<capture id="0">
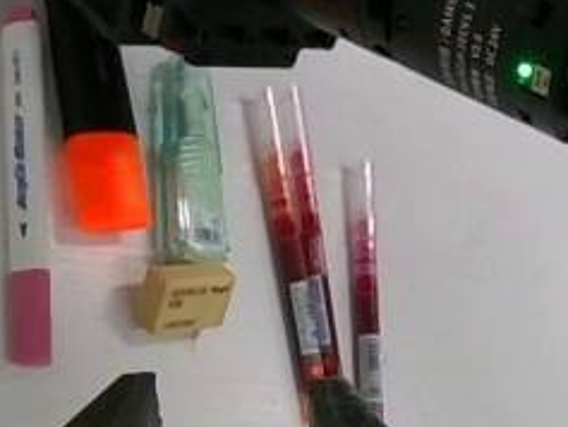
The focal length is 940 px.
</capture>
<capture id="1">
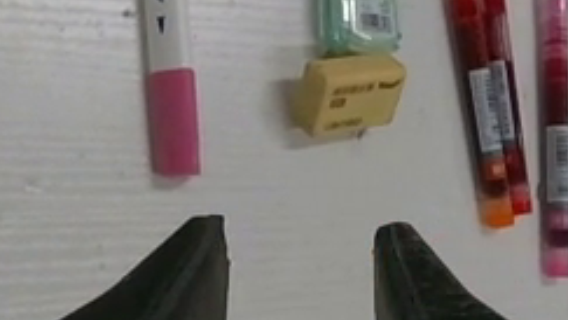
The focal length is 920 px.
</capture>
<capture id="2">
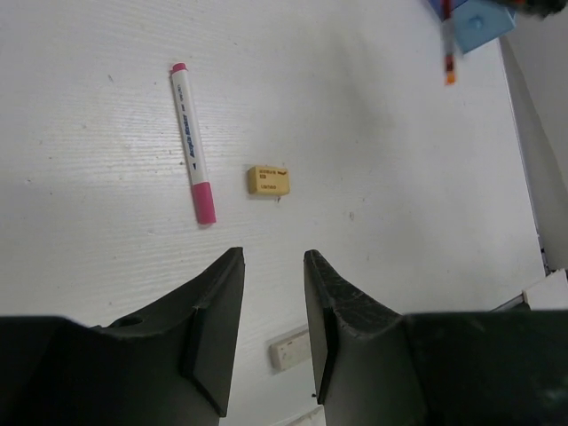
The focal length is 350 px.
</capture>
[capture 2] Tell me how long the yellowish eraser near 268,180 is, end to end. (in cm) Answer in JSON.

{"value_cm": 3.6}

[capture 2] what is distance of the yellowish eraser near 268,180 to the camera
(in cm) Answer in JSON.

{"value_cm": 28.4}

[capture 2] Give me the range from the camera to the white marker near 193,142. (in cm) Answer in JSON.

{"value_cm": 25.5}

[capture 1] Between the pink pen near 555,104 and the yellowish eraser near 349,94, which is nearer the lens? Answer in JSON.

{"value": "yellowish eraser"}

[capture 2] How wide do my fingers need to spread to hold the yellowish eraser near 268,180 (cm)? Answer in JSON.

{"value_cm": 2.4}

